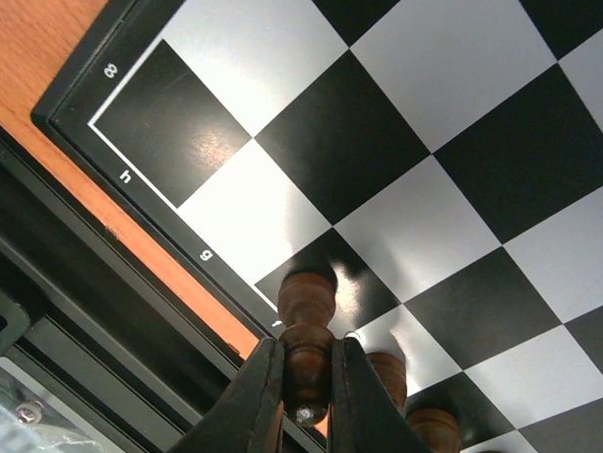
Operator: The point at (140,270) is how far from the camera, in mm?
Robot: 175 millimeters
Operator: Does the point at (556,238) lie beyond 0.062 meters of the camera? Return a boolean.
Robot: True
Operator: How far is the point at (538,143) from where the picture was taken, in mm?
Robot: 88 millimeters
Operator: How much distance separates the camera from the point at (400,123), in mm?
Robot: 92 millimeters
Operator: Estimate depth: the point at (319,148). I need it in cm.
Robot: 9.7 centimeters
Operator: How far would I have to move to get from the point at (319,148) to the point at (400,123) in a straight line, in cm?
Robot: 2.1 centimeters
